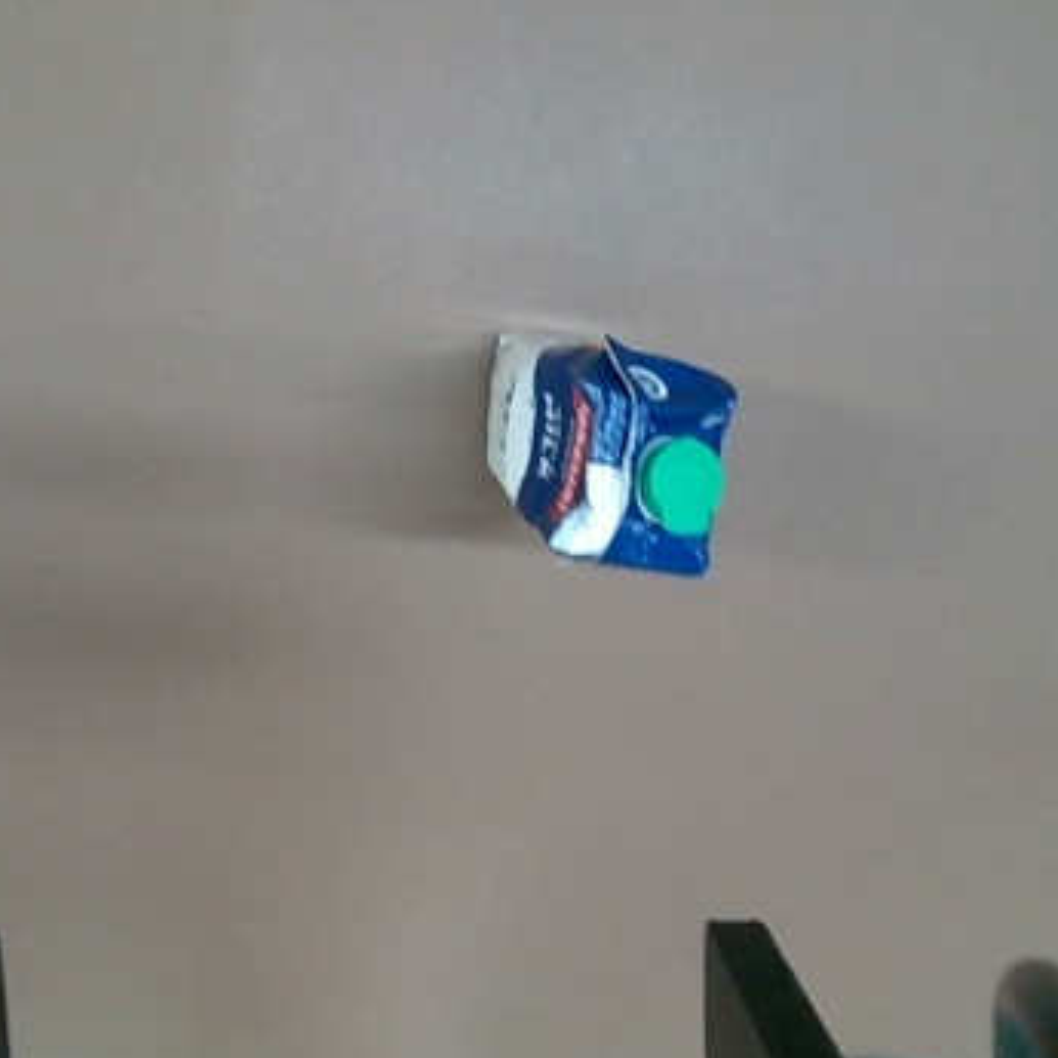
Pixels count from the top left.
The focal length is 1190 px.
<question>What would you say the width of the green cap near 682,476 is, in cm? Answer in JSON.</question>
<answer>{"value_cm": 3.2}</answer>
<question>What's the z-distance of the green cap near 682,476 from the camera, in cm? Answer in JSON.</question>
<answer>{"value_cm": 43.8}</answer>
